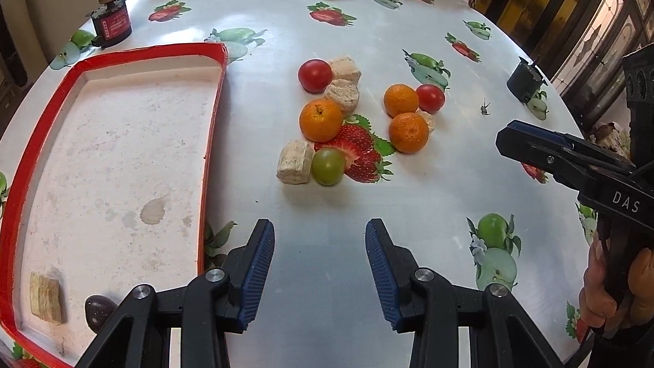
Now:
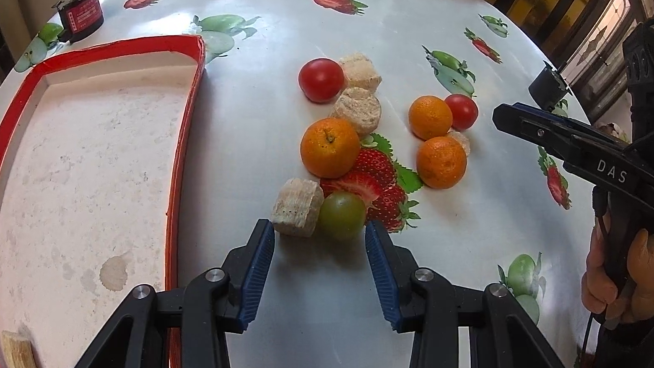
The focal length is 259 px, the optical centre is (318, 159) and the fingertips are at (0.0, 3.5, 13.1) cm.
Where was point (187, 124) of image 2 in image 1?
[217, 106]
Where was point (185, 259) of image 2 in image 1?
[214, 199]
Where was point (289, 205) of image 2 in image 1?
[290, 157]
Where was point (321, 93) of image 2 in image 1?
[315, 85]
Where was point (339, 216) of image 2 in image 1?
[326, 164]
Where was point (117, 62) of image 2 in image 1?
[152, 63]
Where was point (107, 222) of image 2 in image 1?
[150, 175]
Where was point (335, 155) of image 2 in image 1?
[323, 122]
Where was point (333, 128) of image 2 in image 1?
[322, 104]
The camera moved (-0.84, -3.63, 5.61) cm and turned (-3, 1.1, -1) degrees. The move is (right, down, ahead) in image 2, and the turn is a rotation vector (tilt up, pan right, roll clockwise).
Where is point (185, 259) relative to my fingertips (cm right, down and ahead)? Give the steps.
In image 1: (214, 199)
Lens distortion: too large to triangulate
Estimated depth ≈ 11.9 cm
Right of the camera ≈ -7.2 cm
Down from the camera ≈ 5.4 cm
From the fingertips = (right, down, depth) − fingertips = (-7.2, 5.4, 11.9) − (0.0, 3.5, 13.1) = (-7.2, 1.9, -1.2) cm
Between the fingers? no
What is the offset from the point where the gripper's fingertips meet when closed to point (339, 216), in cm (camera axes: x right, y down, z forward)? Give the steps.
In image 1: (326, 164)
Lens distortion: small
Without the rotation = (326, 164) rotated by (3, -1.1, 1) degrees = (321, 151)
Shift in y = 151 − 216 = -65 px
Pixels from centre = 151 − 159 = -8 px
Depth = (focal length × move down − pixels from centre × move ahead) / shift = (259 × (-3.63) − (-8) × 5.61) / (-65) = (-940.17 − (-44.88)) / (-65) = -895.29 / (-65) = 13.8 cm
Right of the camera = (x − centre x) × depth / focal length = (339 − 318) × 13.8 / 259 = 1.1 cm
Down from the camera = (y − centre y) × depth / focal length = (216 − 159) × 13.8 / 259 = 3.0 cm
From the fingertips = (right, down, depth) − fingertips = (1.1, 3.0, 13.8) − (0.0, 3.5, 13.1) = (1.1, -0.5, 0.7) cm
Between the fingers? maybe
